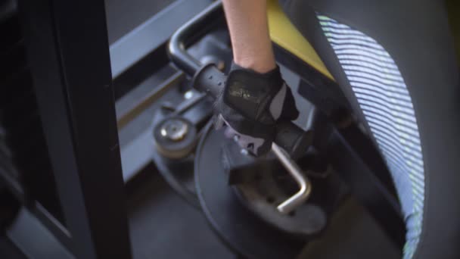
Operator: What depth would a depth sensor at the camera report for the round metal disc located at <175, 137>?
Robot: about 151.1 cm
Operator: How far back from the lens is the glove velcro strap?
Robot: about 103.7 cm
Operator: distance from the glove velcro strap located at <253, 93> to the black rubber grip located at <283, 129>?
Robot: about 6.8 cm
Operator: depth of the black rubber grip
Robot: about 105.3 cm
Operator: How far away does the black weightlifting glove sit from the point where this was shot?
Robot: about 103.5 cm
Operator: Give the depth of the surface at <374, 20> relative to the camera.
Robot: about 96.7 cm
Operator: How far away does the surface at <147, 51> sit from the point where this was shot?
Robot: about 146.6 cm
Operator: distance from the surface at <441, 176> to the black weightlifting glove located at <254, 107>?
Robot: about 26.8 cm
